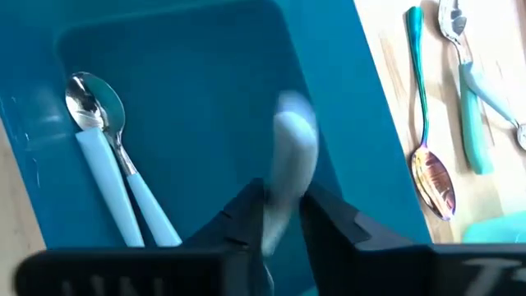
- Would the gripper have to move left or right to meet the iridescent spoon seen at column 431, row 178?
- Right.
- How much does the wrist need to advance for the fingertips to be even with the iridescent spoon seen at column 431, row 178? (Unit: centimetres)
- Approx. 10.9 cm.
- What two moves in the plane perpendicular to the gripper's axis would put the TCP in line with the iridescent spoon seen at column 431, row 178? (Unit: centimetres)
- Right by 13.5 cm, then down by 4.9 cm.
